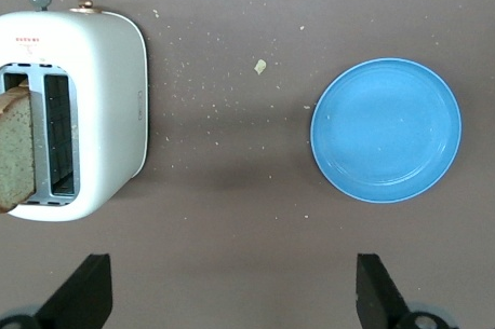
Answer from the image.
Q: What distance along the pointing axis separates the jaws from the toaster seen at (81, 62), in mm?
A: 256
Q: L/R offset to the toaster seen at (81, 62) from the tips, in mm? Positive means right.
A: -168
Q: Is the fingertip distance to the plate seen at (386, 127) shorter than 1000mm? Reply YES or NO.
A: YES
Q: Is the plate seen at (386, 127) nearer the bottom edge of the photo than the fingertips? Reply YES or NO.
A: NO
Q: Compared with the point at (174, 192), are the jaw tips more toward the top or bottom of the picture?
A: bottom
